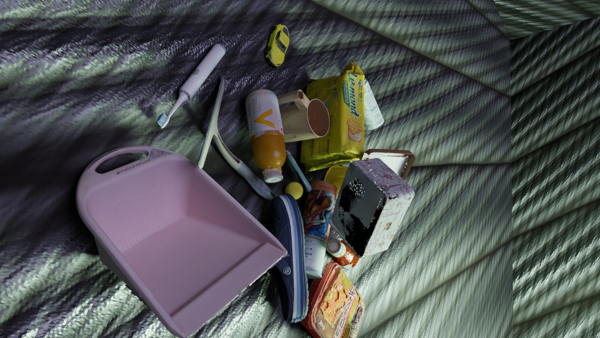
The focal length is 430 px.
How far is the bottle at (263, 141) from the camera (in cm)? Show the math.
Edge pixels: (260, 89), (275, 183)
True size across the line of sight ≈ 19.0 cm
Apparent size = √((275 - 260)² + (183 - 89)²) = 95 px
Distance from the camera = focal length · true size / apparent size = 430 · 19.0 / 95 = 86.0 cm
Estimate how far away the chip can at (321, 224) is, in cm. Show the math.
Edge pixels: (324, 180), (307, 277)
True size across the line of sight ≈ 22.3 cm
Apparent size = √((324 - 307)² + (277 - 180)²) = 98 px
Distance from the camera = focal length · true size / apparent size = 430 · 22.3 / 98 = 97.8 cm
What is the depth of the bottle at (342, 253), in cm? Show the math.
Edge pixels: (328, 240), (353, 266)
True size across the line of sight ≈ 8.5 cm
Apparent size = √((353 - 328)² + (266 - 240)²) = 36 px
Distance from the camera = focal length · true size / apparent size = 430 · 8.5 / 36 = 101.5 cm
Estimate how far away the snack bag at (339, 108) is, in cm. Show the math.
Edge pixels: (349, 63), (347, 164)
True size across the line of sight ≈ 23.5 cm
Apparent size = √((349 - 347)² + (164 - 63)²) = 101 px
Distance from the camera = focal length · true size / apparent size = 430 · 23.5 / 101 = 100.0 cm
